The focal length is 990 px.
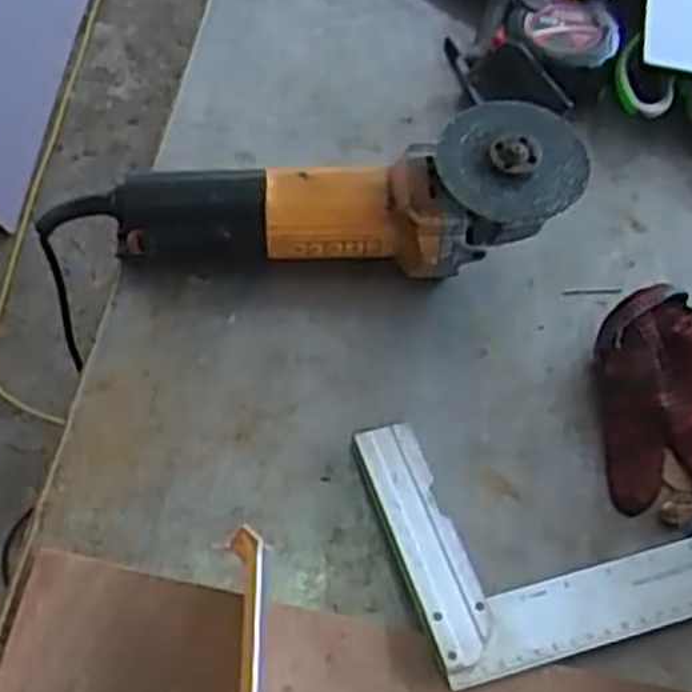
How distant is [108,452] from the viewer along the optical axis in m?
0.57

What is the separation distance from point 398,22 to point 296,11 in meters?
0.08

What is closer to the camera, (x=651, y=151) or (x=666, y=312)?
(x=666, y=312)

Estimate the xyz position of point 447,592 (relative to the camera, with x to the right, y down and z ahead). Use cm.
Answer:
(5.2, 12.8, 52.5)

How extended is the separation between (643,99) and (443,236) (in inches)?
8.18

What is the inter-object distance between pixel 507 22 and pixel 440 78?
6.2 centimetres

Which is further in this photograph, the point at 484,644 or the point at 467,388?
the point at 467,388

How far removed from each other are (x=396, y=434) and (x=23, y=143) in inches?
49.42

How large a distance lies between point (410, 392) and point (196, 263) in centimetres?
15.7

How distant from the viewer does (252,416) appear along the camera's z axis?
23.21 inches

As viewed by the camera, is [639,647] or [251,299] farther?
[251,299]

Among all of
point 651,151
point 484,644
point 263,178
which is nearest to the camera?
point 484,644

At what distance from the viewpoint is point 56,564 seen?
516mm

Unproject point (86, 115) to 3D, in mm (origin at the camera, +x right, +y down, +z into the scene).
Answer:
(-438, -388, 1622)

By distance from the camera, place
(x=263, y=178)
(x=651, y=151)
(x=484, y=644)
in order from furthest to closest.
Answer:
(x=651, y=151) → (x=263, y=178) → (x=484, y=644)

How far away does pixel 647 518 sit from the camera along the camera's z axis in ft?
1.89

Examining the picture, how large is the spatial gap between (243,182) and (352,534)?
0.717 ft

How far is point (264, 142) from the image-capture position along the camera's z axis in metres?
0.68

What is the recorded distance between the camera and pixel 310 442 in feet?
1.92

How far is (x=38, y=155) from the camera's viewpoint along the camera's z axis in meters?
1.65

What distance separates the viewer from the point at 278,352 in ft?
1.99

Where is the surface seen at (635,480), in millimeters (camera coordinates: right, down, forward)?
(166, 77, 583)

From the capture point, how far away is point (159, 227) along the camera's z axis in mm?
603
